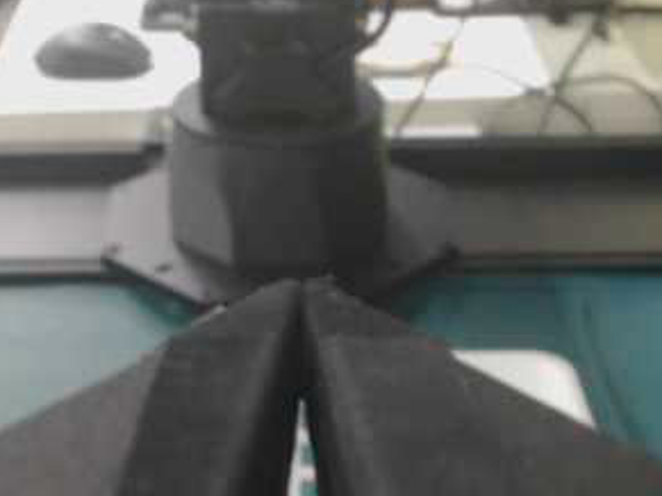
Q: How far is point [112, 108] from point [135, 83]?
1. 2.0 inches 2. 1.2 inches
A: 1
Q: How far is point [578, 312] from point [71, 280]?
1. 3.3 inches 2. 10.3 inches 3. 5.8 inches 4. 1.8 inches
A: 2
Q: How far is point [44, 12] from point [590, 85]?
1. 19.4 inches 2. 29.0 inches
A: 1
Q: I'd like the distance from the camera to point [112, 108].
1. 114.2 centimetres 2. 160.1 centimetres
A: 1
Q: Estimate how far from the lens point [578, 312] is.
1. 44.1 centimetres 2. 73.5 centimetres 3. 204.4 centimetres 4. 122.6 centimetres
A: 2
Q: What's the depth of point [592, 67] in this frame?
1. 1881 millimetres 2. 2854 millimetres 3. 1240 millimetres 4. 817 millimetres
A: 3
